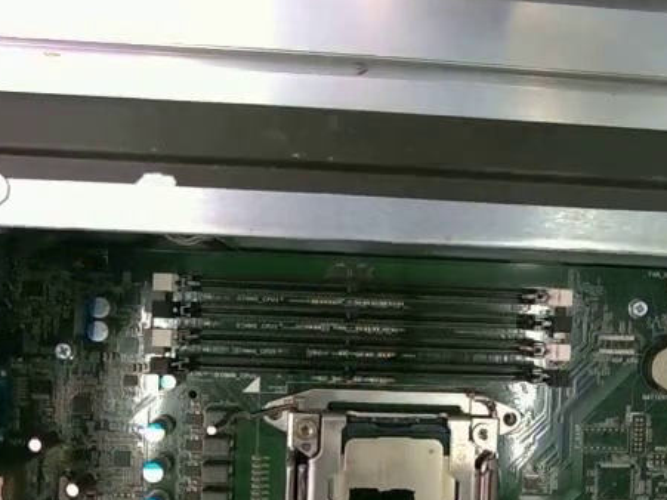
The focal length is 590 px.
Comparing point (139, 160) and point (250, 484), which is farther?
point (250, 484)

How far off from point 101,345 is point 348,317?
97mm

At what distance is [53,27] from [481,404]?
24.3 cm

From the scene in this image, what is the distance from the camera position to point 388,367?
9.03 inches

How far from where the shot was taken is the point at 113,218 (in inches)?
3.28

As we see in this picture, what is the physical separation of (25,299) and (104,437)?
2.41 inches

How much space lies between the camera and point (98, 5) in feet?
0.867

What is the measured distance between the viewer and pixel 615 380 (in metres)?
0.234

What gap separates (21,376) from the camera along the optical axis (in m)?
0.224

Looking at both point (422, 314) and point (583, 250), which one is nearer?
point (583, 250)

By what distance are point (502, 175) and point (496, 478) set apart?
177 millimetres

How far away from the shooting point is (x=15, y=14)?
0.262 meters

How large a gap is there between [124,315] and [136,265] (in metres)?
0.020

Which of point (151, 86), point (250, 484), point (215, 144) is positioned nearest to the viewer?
point (215, 144)

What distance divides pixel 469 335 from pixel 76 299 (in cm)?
15.4

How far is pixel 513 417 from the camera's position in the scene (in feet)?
0.760

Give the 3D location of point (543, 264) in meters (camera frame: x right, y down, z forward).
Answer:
(0.085, 0.006, 0.235)

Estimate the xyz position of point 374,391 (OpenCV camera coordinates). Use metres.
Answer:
(0.016, 0.056, 0.228)

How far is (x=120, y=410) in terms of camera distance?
0.737 feet

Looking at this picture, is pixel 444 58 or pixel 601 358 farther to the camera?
pixel 444 58

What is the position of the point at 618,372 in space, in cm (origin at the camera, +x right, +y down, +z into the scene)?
(11.7, 5.0, 23.5)

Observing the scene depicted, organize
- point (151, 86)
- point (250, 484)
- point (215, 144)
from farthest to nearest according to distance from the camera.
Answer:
point (151, 86), point (250, 484), point (215, 144)

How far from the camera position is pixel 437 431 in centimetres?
22.5
